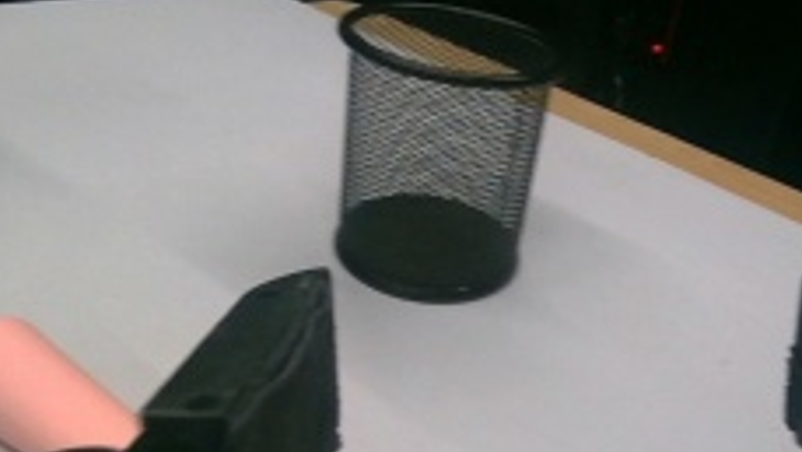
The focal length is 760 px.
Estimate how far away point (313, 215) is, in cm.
35.7
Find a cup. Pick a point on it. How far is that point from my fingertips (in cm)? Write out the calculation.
Where the fingertips would meet: pixel (559, 314), depth ≈ 11.2 cm
Cup: pixel (404, 250), depth ≈ 30.4 cm
Ahead = object depth − fingertip depth = 30.4 − 11.2 = 19.2 cm
Right of the fingertips ≈ -4.7 cm
Down from the fingertips ≈ -1.4 cm
Total distance = √(ahead² + right² + down²) = √(19.2² + (-4.7)² + (-1.4)²) = 19.8 cm
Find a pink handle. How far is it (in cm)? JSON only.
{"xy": [8, 380], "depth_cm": 20.3}
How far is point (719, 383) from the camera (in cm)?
30.1
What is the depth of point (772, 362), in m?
0.318
